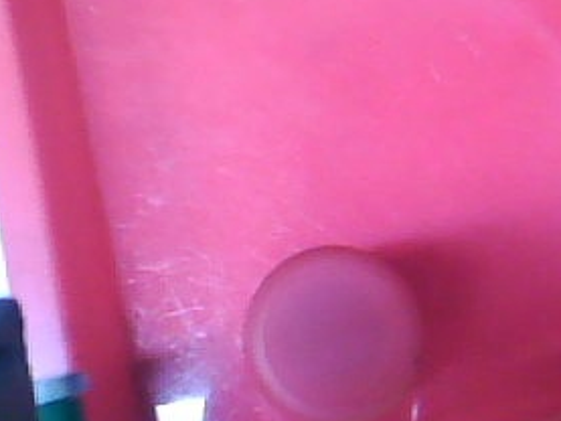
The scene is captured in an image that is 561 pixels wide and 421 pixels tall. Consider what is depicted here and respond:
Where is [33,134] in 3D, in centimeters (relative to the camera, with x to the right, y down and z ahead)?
(-6.7, -2.1, 27.6)

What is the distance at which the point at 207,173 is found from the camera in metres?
0.302

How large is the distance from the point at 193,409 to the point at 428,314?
7.2cm

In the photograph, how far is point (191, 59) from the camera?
0.307 meters

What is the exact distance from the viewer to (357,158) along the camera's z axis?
0.302 metres

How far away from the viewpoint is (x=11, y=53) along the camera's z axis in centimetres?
27.7

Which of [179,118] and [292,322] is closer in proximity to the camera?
[292,322]

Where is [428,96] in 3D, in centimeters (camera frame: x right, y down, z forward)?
(4.6, -3.5, 30.4)

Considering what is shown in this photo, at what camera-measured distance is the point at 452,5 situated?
1.008ft

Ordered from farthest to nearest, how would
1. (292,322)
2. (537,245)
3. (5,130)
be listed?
(537,245) > (5,130) > (292,322)

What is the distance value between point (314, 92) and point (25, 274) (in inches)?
3.93

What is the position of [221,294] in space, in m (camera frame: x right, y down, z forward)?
(-0.017, 0.024, 0.296)

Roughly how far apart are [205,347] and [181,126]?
66 millimetres

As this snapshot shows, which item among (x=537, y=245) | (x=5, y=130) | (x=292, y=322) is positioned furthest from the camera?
(x=537, y=245)

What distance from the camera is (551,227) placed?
11.68 inches

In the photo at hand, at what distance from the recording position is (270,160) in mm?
302

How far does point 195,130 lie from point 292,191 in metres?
0.035

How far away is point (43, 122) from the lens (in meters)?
0.281

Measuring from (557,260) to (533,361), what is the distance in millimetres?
30

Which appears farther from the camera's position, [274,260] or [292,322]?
[274,260]

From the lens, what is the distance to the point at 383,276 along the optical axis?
0.720 ft

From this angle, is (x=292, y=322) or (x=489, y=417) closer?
(x=292, y=322)

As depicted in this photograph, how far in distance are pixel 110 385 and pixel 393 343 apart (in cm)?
9.4
